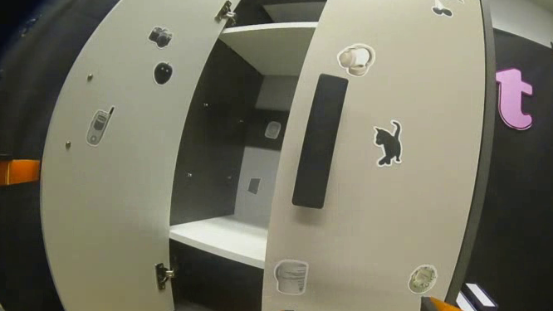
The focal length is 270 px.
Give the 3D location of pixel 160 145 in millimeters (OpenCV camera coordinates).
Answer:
(-206, -27, 436)

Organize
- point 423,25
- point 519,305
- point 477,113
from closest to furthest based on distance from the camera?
point 477,113 < point 423,25 < point 519,305

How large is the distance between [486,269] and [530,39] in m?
1.122

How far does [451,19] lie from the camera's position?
0.329 m

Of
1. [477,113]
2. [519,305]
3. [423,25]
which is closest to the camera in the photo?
[477,113]

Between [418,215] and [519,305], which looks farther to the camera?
[519,305]

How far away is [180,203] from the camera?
1.731 feet

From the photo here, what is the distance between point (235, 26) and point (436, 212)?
60.0 cm

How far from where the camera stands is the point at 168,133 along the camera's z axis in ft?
1.486

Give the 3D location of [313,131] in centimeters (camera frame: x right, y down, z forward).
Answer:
(4.4, -3.4, 32.4)

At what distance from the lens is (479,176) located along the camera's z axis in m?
0.283

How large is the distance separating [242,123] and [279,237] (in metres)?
0.454

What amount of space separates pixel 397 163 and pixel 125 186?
40.1cm

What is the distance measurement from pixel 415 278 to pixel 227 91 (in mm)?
598

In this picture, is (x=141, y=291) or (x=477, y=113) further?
(x=141, y=291)

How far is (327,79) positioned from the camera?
0.328 m

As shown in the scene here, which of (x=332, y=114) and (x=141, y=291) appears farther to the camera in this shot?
(x=141, y=291)

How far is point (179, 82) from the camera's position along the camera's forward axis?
45.1cm

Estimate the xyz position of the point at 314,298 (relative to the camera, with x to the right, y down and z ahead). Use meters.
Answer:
(0.044, 0.237, 0.332)

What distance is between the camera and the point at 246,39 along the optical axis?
1.817ft

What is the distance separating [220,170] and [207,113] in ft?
0.575

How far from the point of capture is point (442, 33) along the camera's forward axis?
13.01 inches

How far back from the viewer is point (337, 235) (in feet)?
1.096
